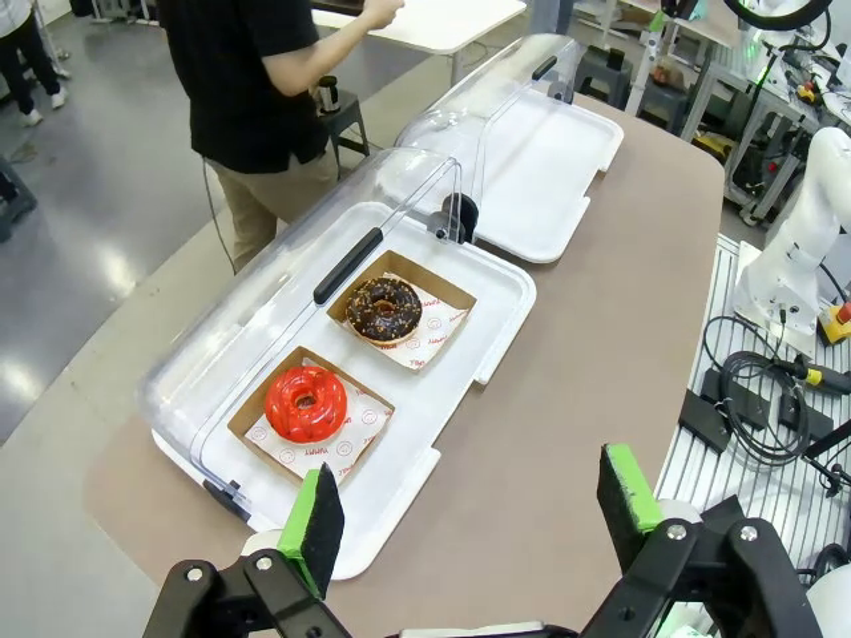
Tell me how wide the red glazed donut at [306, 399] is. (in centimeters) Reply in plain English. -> roughly 9.0 cm
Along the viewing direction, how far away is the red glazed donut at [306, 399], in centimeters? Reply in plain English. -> That's 52.1 cm.
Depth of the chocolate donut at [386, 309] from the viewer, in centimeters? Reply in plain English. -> I'd estimate 59.5 cm.
